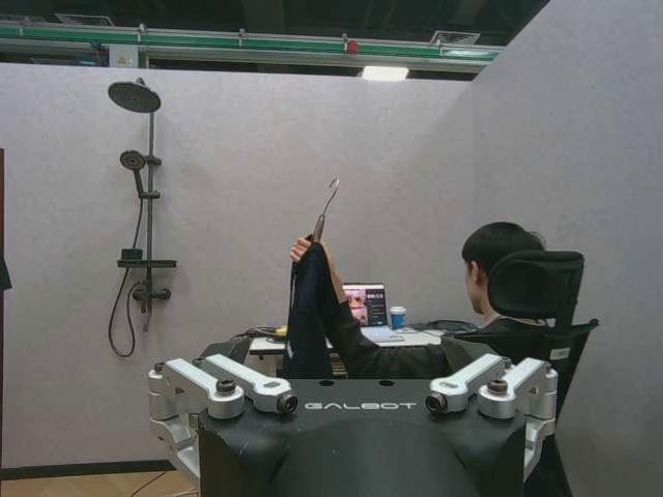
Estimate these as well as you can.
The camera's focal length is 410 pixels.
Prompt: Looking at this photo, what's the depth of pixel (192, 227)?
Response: The depth is 217 centimetres.

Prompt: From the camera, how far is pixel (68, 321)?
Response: 209 centimetres or so.

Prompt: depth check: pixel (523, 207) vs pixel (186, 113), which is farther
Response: Pixel (186, 113), it's more distant.

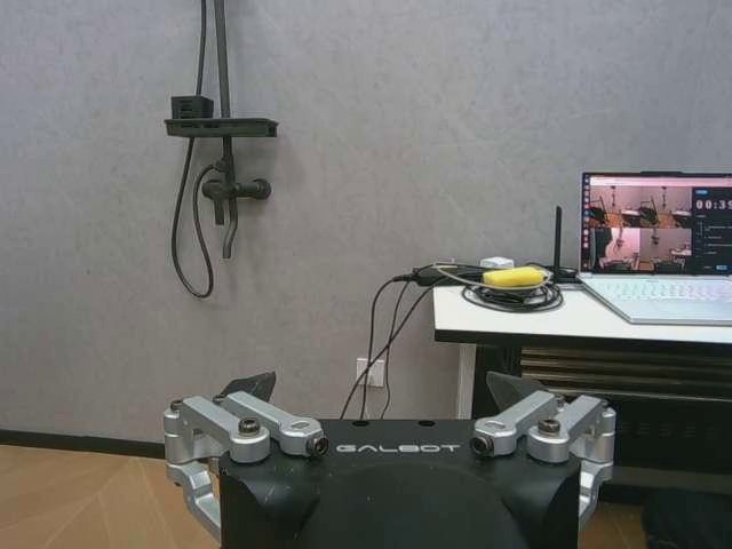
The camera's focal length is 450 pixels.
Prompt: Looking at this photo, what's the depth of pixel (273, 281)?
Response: The depth is 134 centimetres.

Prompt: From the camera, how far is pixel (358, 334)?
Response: 134 centimetres or so.

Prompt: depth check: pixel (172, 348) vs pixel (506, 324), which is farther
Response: Pixel (172, 348), it's more distant.

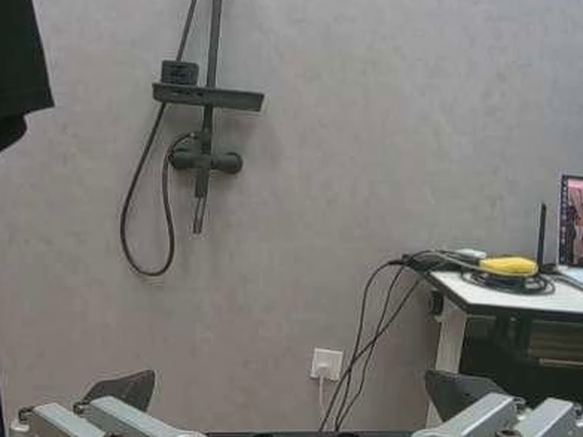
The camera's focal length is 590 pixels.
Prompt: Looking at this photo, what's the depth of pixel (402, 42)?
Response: The depth is 157 centimetres.

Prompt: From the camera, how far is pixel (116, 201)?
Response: 157 centimetres or so.

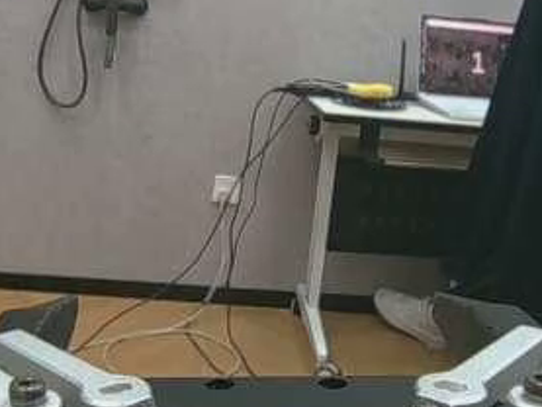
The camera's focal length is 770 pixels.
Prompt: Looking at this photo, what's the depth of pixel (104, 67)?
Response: The depth is 223 centimetres.

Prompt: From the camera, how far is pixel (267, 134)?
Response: 239 centimetres or so.

